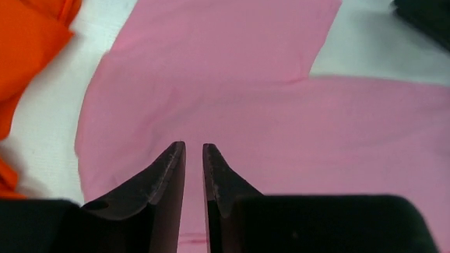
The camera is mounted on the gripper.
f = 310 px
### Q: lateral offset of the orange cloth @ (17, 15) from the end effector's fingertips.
It's 139 millimeters left.

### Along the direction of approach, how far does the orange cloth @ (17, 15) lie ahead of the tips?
121 millimeters more.

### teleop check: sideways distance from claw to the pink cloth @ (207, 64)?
It comes to 7 millimeters right.

